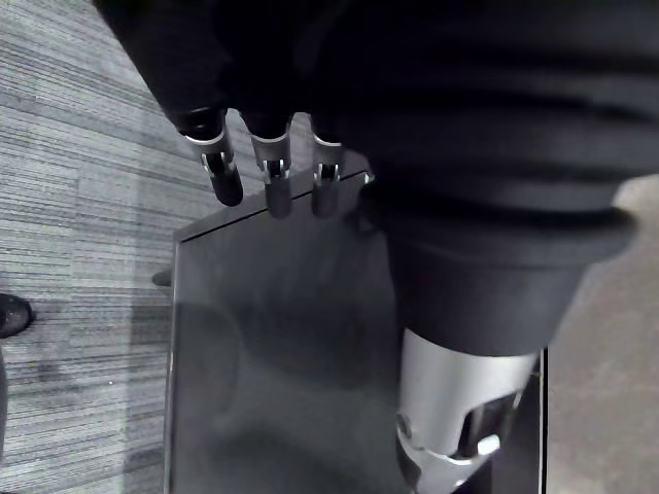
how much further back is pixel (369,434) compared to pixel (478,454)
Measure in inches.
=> 2.6 inches
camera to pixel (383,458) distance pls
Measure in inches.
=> 5.8 inches
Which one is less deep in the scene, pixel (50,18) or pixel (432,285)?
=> Pixel (432,285)
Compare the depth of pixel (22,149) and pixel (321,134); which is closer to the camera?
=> Pixel (321,134)
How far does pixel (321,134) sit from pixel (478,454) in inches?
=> 4.5 inches
